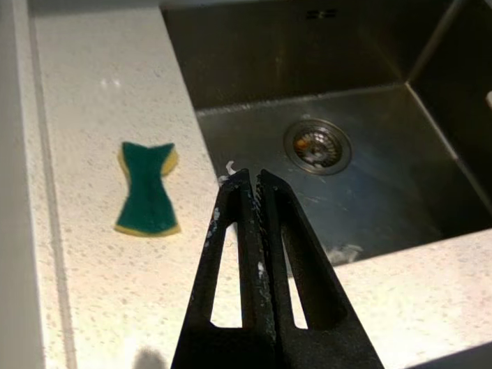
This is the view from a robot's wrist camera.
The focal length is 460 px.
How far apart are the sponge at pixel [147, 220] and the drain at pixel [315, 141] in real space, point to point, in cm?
44.5 cm
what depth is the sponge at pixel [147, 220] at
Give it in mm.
395 mm
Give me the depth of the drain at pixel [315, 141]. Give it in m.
0.760 m
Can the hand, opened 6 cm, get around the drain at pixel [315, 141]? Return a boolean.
False
